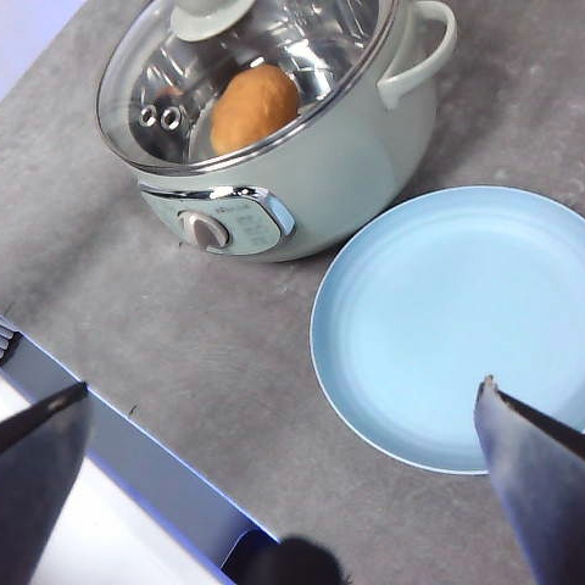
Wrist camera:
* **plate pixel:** (472,322)
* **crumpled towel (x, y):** Crumpled towel not visible.
